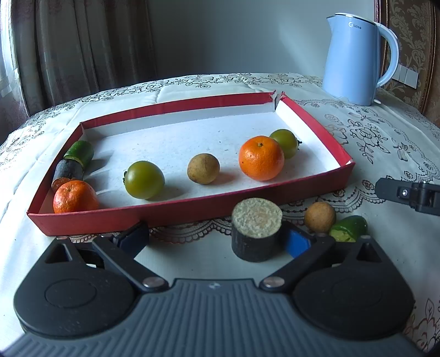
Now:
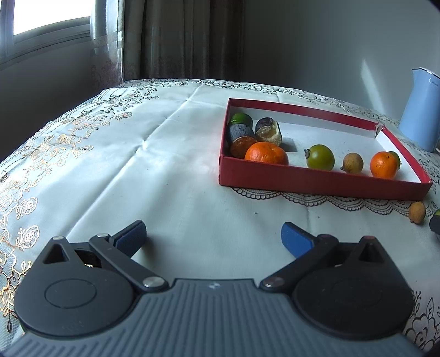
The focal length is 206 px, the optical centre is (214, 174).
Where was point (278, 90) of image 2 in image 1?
[166, 83]
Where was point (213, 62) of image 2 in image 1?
[123, 64]
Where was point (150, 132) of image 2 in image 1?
[20, 182]
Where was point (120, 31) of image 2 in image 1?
[15, 69]
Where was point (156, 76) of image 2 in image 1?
[58, 101]
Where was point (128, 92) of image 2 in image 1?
[24, 133]
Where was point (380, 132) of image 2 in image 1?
[280, 102]
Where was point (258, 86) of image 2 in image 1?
[145, 86]
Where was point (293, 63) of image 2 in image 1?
[205, 45]
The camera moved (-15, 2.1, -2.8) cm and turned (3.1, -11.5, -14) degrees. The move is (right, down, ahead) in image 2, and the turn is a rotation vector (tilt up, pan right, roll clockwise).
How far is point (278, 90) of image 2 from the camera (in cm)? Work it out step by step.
Match in image 1: (166, 83)
Lens distortion: too large to triangulate
Estimated depth ≈ 53.5 cm
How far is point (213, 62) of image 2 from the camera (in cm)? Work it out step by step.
Match in image 1: (123, 64)
Lens distortion: too large to triangulate
Estimated depth ≈ 106.3 cm
